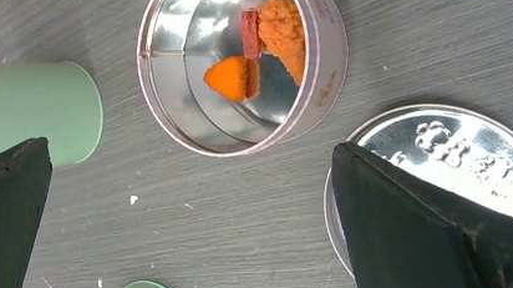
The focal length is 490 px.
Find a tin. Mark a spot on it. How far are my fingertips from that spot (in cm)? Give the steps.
Where the fingertips would meet: pixel (189, 150), depth ≈ 14.9 cm
Tin: pixel (178, 25), depth ≈ 37.4 cm
Ahead = object depth - fingertip depth = 37.4 - 14.9 = 22.5 cm
Right of the fingertips ≈ -1.1 cm
Down from the fingertips ≈ -6.8 cm
Straight-line distance = √(ahead² + right² + down²) = √(22.5² + (-1.1)² + (-6.8)²) = 23.5 cm
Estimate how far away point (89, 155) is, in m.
0.491
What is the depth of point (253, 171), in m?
0.382
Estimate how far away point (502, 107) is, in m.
0.282
